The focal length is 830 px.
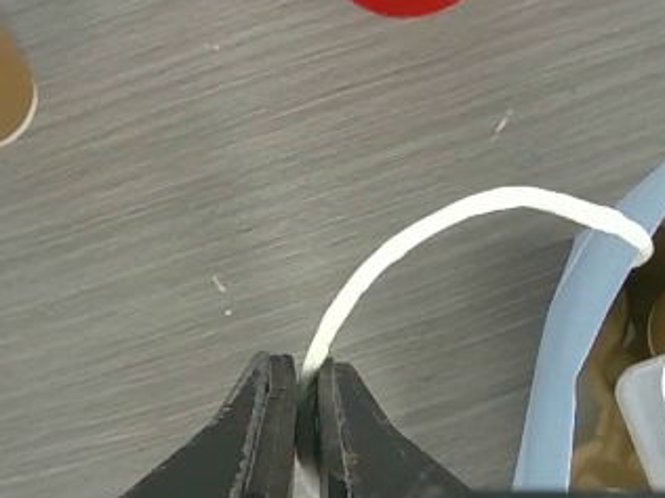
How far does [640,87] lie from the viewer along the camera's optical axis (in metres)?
0.484

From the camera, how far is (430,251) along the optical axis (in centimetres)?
47.2

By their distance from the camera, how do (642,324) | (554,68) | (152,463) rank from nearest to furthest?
(642,324), (152,463), (554,68)

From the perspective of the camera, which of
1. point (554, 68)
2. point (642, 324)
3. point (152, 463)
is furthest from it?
point (554, 68)

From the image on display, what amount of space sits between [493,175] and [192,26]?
0.203 m

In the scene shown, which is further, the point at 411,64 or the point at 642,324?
the point at 411,64

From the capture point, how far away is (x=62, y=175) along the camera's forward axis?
1.618 ft

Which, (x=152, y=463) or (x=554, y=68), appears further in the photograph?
(x=554, y=68)

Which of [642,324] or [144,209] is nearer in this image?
[642,324]

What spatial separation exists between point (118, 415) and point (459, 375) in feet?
0.633

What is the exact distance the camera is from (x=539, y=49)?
1.614ft

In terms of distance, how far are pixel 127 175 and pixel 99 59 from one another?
7.7 cm

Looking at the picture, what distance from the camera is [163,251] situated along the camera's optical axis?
481 mm

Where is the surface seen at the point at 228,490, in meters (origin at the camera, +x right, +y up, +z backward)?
(-0.011, -0.025, -0.083)

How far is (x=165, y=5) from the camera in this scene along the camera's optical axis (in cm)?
51.1

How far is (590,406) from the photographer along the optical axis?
437 millimetres

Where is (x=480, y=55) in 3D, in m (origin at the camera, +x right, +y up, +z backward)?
(0.088, 0.114, -0.493)

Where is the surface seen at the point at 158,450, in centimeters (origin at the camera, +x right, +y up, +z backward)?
(-9.7, -11.3, -45.9)

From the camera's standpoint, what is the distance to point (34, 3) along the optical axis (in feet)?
1.693

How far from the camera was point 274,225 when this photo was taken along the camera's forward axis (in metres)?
0.480

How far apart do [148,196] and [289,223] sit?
86 millimetres

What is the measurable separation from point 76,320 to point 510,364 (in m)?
0.248

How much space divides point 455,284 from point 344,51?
0.155 meters
